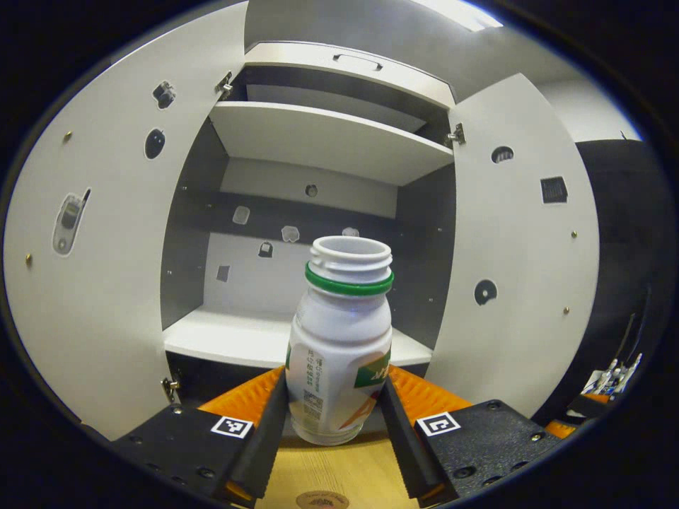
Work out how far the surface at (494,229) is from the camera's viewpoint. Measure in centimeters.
27.9

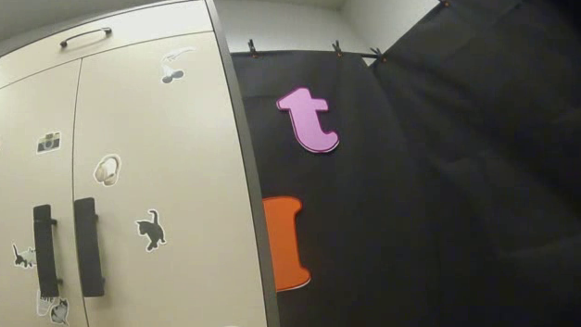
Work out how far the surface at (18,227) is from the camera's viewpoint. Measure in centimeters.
29.3

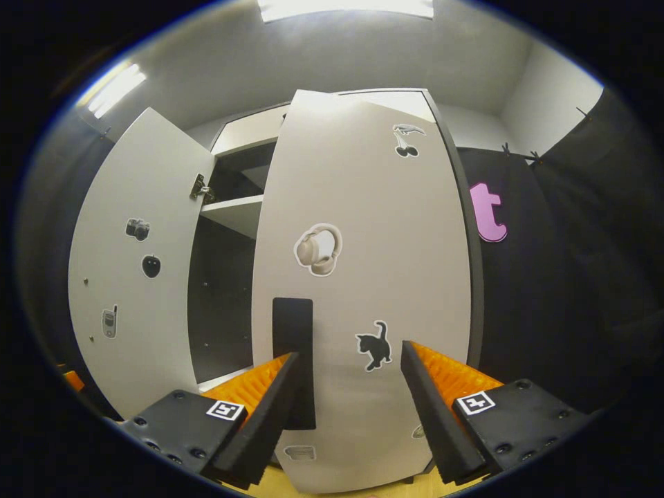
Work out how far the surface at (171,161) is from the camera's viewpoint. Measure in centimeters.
32.1

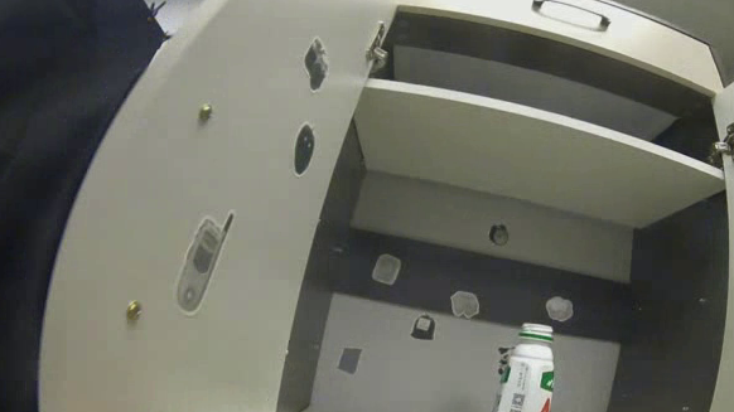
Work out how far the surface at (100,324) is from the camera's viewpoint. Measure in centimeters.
11.4

